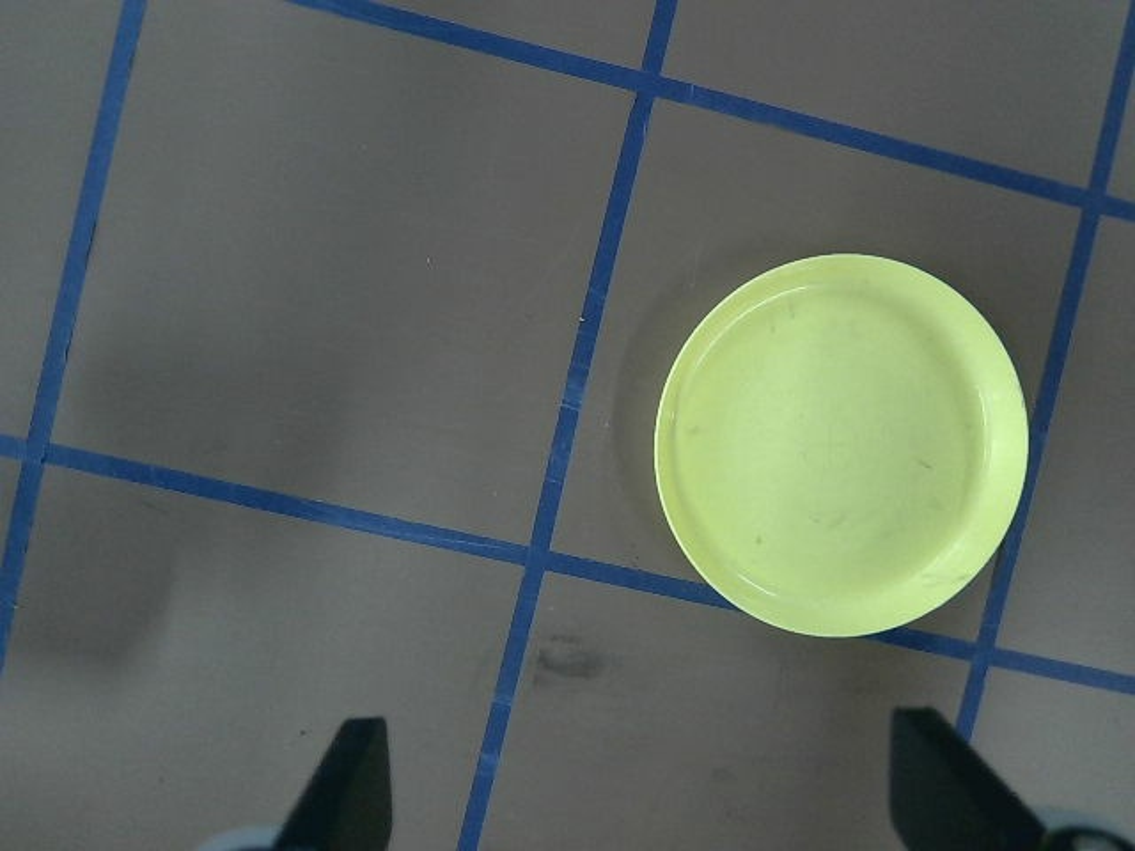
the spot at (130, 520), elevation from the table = 0 inches.
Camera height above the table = 16 inches.
